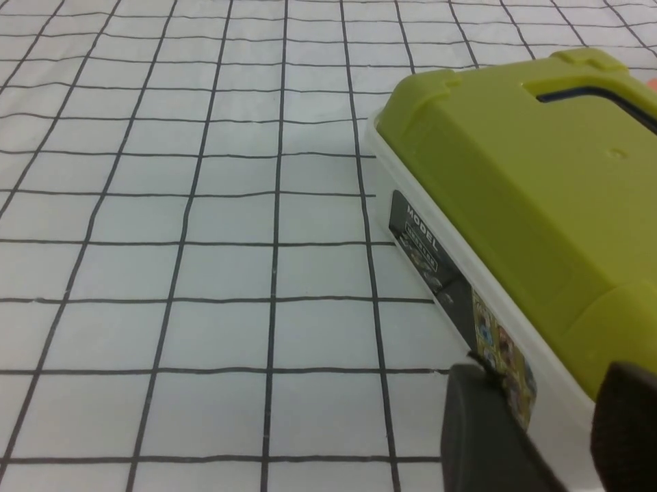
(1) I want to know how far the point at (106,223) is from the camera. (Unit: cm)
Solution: Close to 36.3 cm.
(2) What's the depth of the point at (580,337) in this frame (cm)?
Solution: Approximately 18.3 cm.
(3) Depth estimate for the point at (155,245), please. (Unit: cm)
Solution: Roughly 35.2 cm.
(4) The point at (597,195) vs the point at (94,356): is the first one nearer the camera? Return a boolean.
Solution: True
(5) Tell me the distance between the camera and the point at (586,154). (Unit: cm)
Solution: That's 22.5 cm.
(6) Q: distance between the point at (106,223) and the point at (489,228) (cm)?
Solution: Around 23.8 cm.
